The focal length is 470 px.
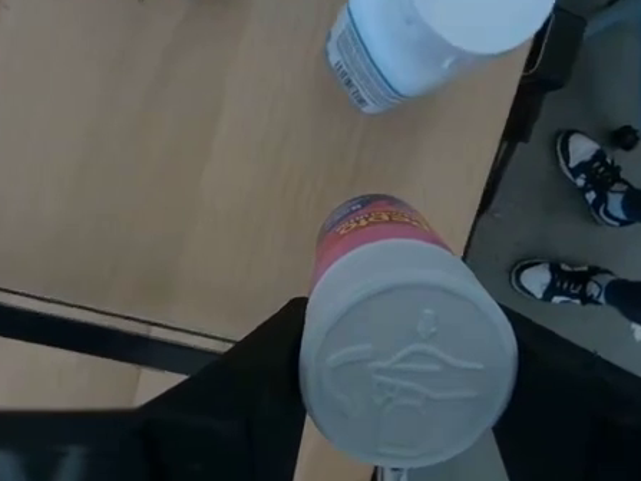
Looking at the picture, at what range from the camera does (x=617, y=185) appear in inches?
44.38

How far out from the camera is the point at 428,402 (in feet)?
0.27

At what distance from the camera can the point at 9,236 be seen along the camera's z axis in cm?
18.2

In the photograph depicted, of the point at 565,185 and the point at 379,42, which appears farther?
the point at 565,185

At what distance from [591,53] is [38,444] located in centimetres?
138.8

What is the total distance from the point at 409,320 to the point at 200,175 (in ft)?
0.43

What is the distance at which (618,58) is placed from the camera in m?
1.13

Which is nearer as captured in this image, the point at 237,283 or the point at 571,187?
the point at 237,283

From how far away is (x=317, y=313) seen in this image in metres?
0.08

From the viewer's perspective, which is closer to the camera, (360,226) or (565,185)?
(360,226)

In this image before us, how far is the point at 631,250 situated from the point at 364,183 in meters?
1.34

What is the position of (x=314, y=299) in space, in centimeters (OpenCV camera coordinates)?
(-0.1, 1.1, 8.9)

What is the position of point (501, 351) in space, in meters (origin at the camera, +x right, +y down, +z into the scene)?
(0.032, 0.019, 0.079)

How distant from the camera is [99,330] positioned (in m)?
0.16

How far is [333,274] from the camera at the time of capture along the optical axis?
88 mm

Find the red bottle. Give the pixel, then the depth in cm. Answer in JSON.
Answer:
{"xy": [385, 287], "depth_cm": 7.7}

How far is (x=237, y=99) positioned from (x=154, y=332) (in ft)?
0.33

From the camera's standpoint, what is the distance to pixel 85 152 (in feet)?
0.59
